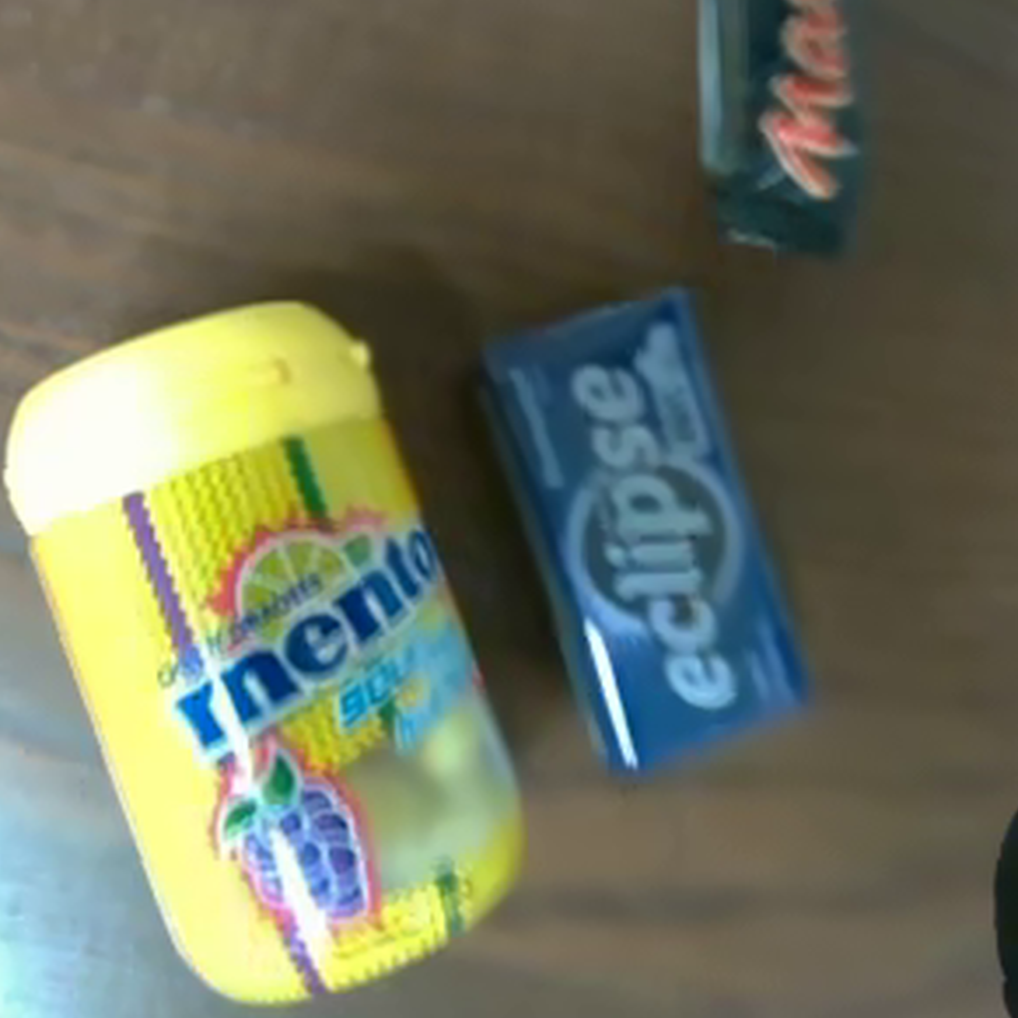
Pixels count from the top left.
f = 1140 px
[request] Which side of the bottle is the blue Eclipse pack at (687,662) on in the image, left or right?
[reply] right
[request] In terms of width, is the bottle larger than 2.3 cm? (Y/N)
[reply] Y
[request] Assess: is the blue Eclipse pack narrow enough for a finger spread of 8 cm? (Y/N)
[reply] Y
